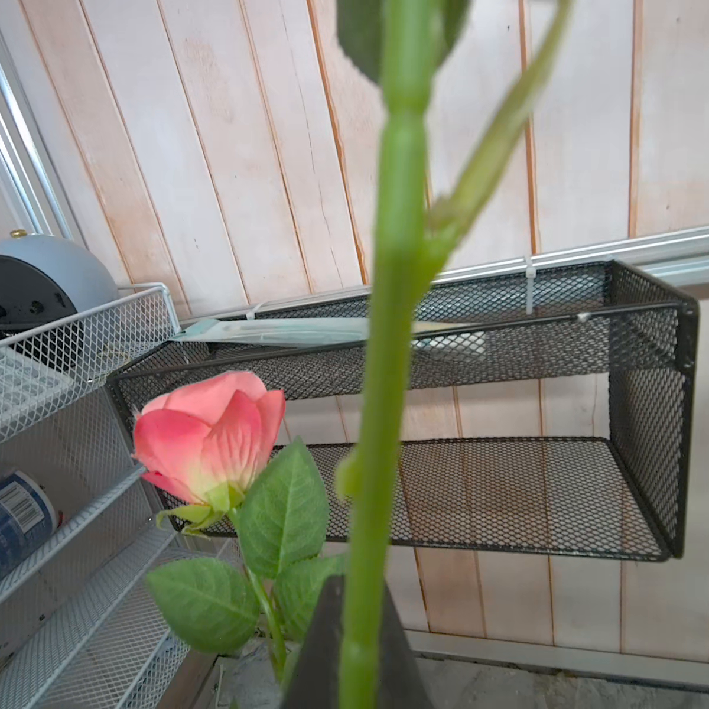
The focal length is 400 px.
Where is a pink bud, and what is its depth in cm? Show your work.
Position in the image: (208, 426)
Edge pixels: (196, 383), (228, 481)
Size in the image = sqrt((228 - 196)^2 + (481 - 383)^2) = 103 px
Actual size ≈ 4.2 cm
Depth = focal length * actual size / size in the image = 400 * 4.2 / 103 = 16.3 cm
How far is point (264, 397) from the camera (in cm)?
18.3
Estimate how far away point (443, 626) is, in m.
0.480
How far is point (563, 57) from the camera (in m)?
0.261
